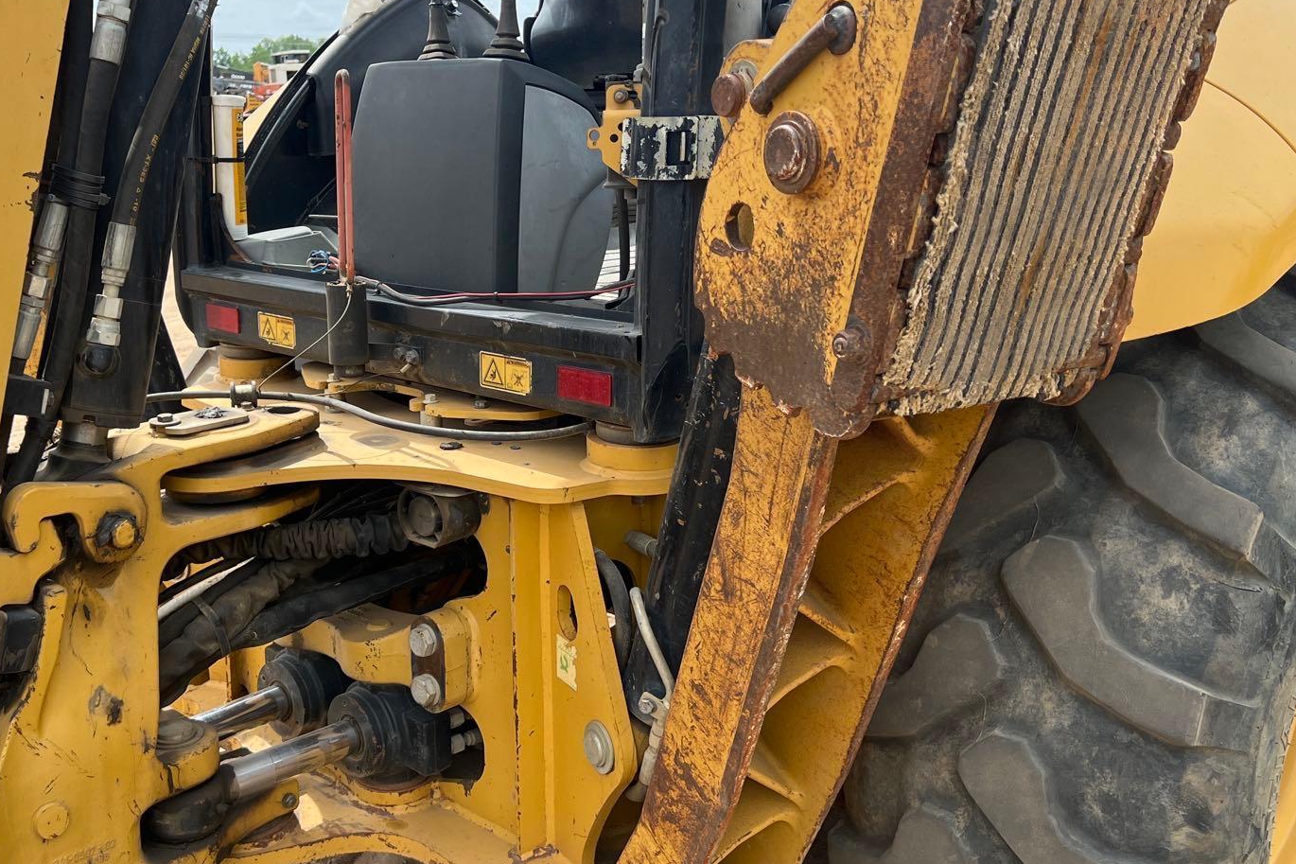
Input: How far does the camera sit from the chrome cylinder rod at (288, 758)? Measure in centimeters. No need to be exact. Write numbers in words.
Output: One hundred ninety-four centimetres
